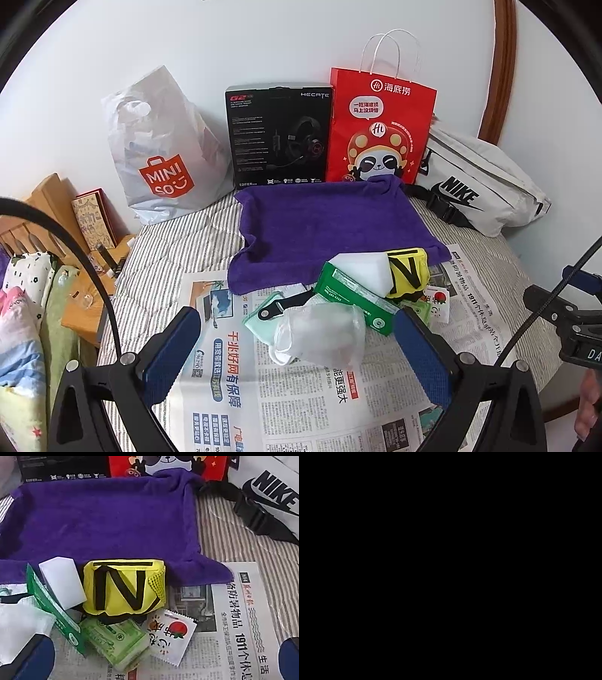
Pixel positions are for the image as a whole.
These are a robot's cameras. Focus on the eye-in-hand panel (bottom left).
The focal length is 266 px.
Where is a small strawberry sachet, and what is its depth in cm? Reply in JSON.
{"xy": [172, 635], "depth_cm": 31.4}
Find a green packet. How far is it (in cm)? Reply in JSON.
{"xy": [55, 609], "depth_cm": 29.4}
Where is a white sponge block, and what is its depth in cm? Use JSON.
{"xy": [63, 581], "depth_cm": 27.9}
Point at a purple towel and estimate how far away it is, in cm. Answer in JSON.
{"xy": [100, 522], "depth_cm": 45.0}
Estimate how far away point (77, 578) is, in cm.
28.4
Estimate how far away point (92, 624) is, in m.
0.304
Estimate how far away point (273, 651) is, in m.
0.302
